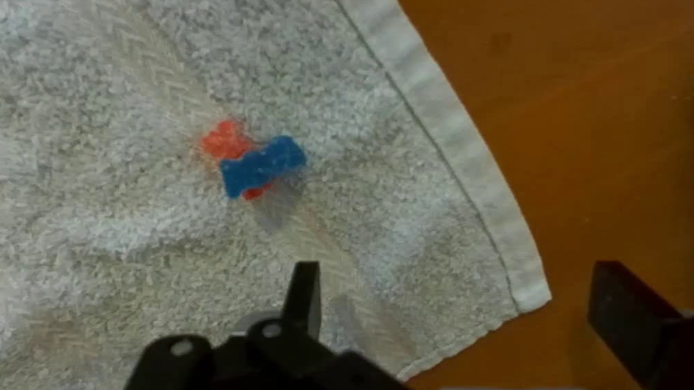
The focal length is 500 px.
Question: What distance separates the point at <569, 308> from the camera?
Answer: Roughly 0.205 metres

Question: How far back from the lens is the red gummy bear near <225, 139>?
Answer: Roughly 0.164 metres

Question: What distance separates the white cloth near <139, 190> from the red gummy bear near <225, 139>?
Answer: Roughly 0.035 metres

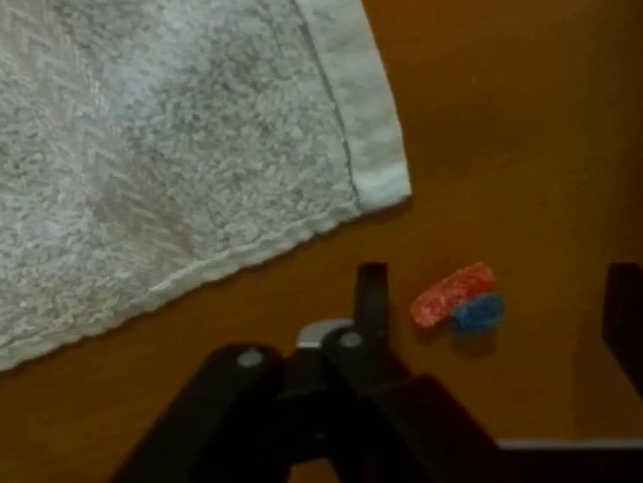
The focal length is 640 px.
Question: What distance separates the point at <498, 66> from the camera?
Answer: Roughly 0.161 metres

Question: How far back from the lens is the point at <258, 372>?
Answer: Roughly 0.113 metres

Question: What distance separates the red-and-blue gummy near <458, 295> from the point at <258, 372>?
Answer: Roughly 0.086 metres

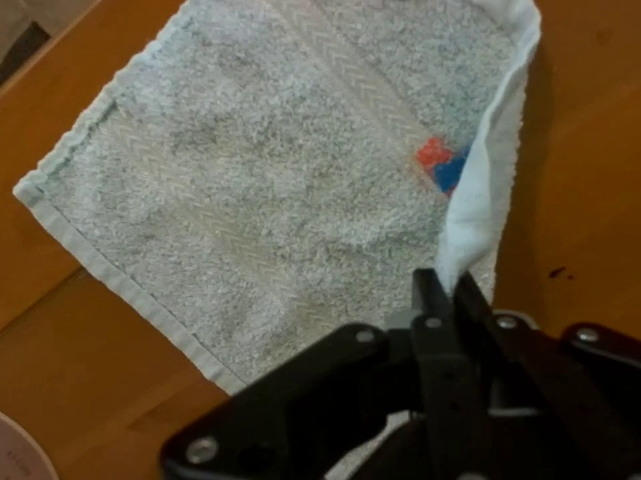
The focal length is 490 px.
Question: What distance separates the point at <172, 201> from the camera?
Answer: Roughly 0.236 metres

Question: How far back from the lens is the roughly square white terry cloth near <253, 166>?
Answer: Roughly 0.226 metres

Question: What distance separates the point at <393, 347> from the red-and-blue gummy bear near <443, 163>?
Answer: Roughly 0.113 metres

